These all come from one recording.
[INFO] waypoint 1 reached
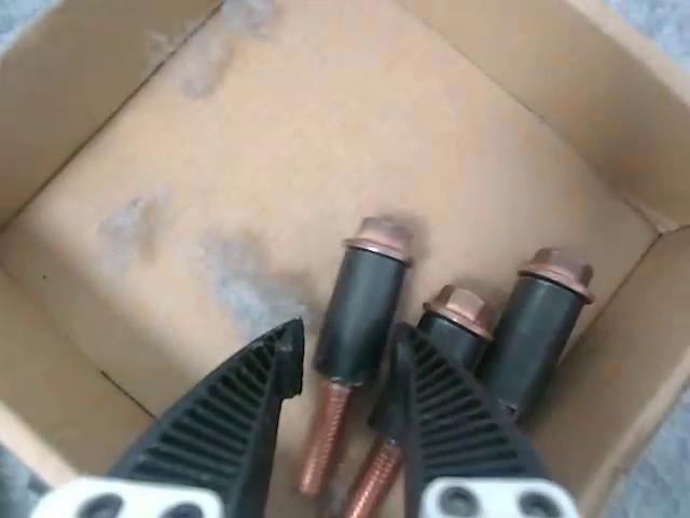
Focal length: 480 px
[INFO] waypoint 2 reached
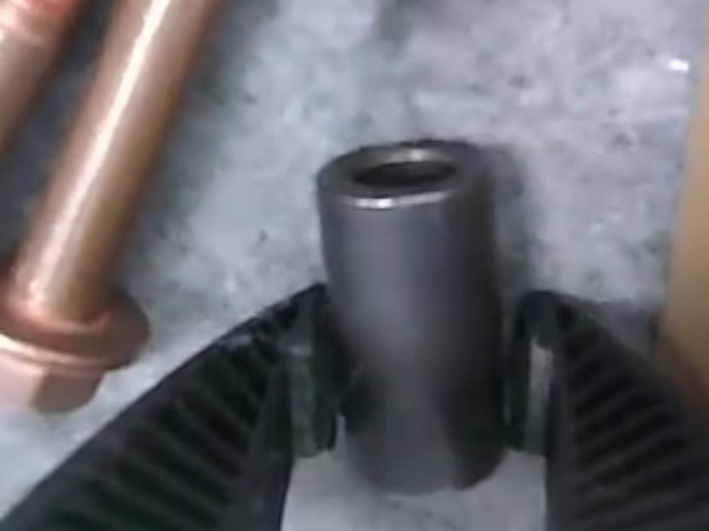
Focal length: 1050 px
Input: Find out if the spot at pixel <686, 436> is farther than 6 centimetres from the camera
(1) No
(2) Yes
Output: 2
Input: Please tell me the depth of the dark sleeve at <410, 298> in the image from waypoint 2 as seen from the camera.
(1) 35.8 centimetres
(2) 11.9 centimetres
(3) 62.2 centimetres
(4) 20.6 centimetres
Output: 2
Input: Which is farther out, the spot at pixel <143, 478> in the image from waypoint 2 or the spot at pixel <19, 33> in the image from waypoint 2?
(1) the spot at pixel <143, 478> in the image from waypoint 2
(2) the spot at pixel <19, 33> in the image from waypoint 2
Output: 2
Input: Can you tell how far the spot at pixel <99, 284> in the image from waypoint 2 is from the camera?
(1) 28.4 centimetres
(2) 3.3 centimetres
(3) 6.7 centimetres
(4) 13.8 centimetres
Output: 4
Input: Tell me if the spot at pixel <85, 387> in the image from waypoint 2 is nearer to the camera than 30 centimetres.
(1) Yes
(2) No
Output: 1
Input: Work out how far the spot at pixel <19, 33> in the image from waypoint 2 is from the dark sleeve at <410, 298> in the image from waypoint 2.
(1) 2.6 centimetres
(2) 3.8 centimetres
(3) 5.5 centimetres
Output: 3
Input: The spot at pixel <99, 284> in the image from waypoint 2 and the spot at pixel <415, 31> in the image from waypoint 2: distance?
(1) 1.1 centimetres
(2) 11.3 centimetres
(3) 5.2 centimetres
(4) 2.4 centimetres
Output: 3
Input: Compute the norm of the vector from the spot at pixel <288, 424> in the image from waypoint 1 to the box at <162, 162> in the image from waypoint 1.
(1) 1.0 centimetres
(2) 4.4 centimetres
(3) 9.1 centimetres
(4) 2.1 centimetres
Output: 3
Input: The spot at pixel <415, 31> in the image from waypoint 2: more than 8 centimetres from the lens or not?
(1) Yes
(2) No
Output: 1
